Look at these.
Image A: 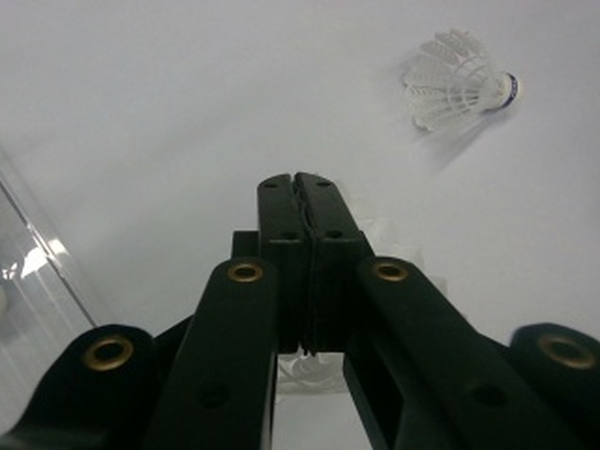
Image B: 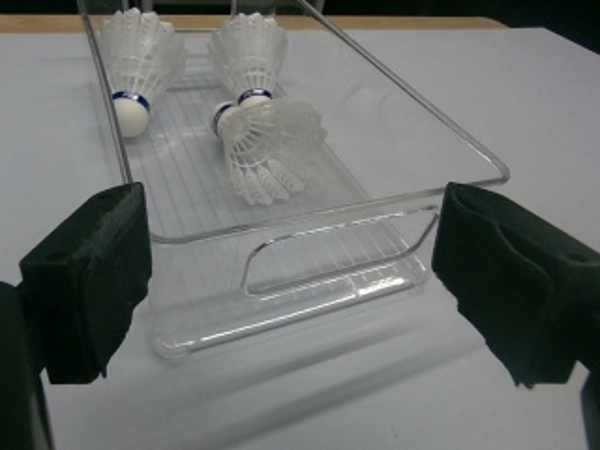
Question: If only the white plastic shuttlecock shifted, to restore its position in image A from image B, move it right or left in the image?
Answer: Right.

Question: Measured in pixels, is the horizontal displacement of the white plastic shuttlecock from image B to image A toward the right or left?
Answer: Right.

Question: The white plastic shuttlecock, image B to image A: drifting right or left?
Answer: Right.

